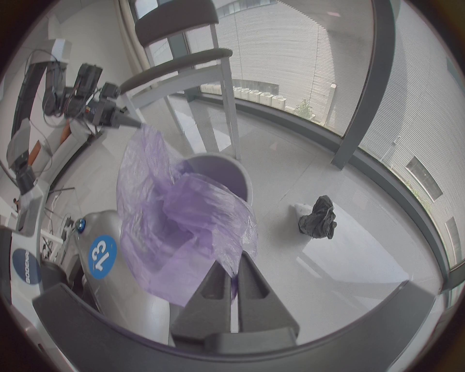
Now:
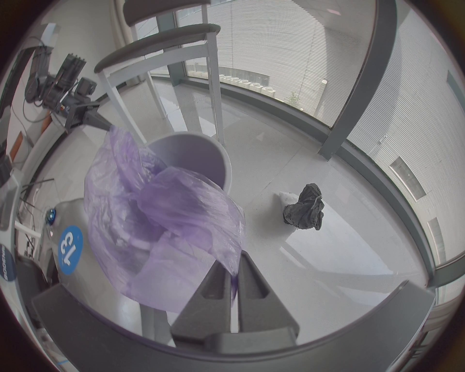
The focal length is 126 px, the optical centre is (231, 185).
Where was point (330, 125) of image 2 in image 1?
[342, 134]
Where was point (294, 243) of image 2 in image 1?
[311, 253]
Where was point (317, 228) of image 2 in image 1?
[330, 237]
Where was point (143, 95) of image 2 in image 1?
[160, 111]
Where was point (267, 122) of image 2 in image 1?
[280, 134]
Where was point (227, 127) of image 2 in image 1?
[242, 141]
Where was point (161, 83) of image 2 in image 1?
[177, 99]
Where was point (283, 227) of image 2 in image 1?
[299, 237]
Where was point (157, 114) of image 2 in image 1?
[174, 130]
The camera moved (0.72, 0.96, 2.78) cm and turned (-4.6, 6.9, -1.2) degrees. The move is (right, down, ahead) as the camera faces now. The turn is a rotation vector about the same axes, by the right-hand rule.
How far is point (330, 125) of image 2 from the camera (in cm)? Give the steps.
Same point in image 1: (342, 134)
Lens distortion: too large to triangulate
Depth ≈ 48.8 cm
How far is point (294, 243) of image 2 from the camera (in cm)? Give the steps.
Same point in image 1: (311, 253)
Lens distortion: too large to triangulate
Depth ≈ 33.5 cm
